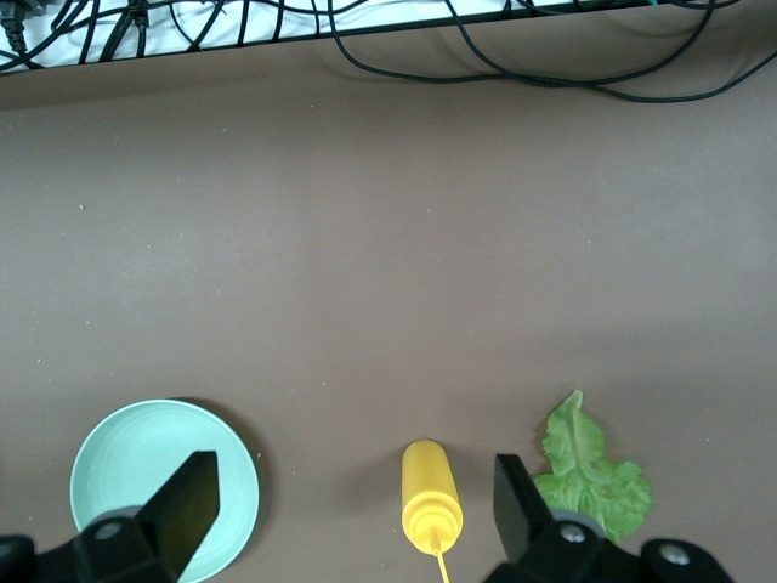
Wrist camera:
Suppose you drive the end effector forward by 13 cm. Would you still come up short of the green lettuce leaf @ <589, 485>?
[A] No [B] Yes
B
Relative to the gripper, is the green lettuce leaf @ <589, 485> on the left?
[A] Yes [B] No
B
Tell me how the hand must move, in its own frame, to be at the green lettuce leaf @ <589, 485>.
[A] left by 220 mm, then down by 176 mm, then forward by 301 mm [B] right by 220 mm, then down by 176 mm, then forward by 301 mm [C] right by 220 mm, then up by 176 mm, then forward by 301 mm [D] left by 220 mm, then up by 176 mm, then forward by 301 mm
B
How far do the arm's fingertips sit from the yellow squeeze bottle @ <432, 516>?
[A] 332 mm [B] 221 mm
B
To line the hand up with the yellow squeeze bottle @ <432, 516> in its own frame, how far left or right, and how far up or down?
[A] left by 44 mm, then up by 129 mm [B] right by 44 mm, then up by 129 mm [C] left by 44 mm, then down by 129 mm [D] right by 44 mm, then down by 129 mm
D
